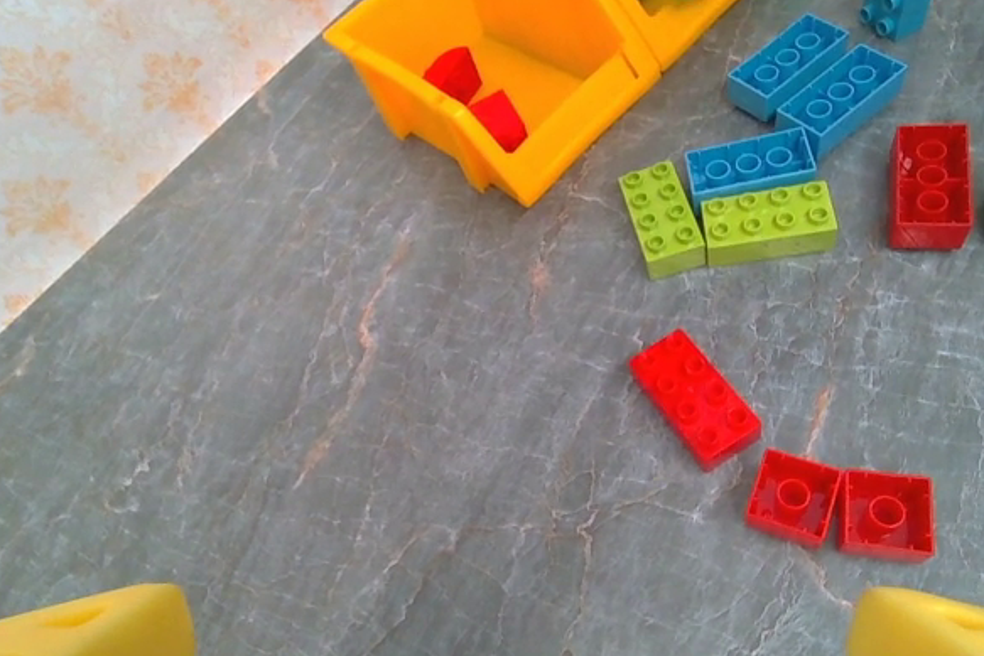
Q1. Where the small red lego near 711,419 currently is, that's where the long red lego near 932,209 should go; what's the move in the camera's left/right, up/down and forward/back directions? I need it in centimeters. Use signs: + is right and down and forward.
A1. (-11.7, 10.2, -2.1)

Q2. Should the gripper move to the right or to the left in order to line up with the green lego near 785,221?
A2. right

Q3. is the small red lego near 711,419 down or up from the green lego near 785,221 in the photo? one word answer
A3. down

